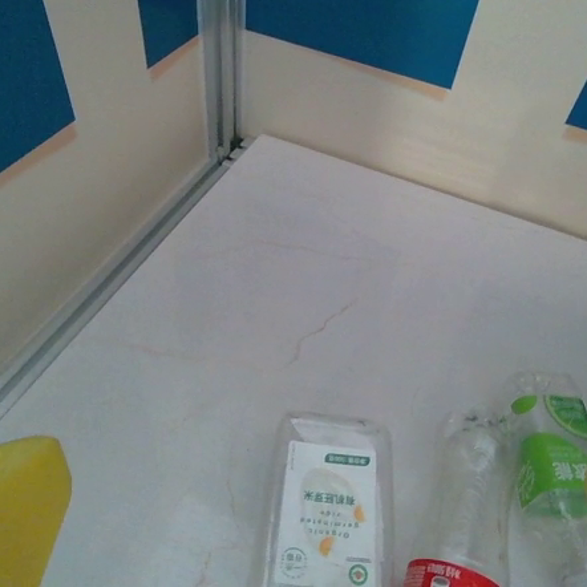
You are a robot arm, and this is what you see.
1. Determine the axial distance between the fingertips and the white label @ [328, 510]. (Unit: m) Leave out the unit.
0.160
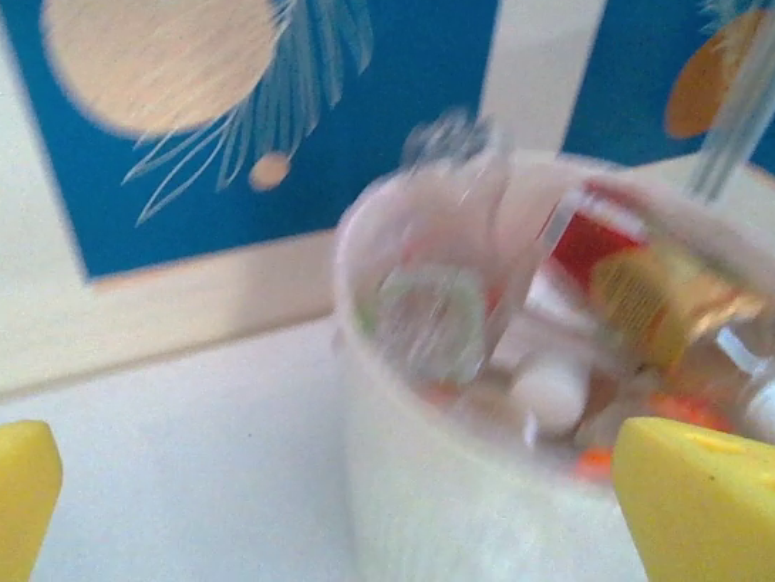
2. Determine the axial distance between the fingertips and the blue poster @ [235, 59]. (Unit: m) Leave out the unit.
0.412
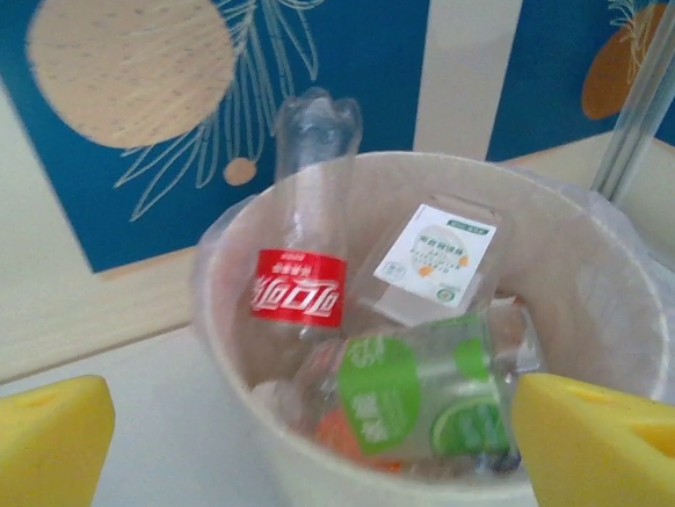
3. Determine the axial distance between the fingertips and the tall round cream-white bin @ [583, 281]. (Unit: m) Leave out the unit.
0.193
